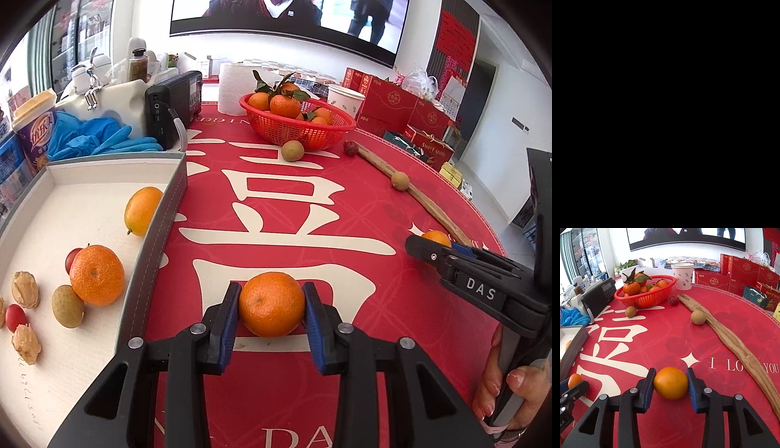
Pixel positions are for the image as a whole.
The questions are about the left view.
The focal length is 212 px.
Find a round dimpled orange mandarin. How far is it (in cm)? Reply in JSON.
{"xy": [273, 304], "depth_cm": 9.7}
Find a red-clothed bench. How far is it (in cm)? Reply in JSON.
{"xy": [345, 224], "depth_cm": 18.7}
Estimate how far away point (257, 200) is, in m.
0.191
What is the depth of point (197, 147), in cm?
24.6
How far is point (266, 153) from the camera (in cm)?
25.3
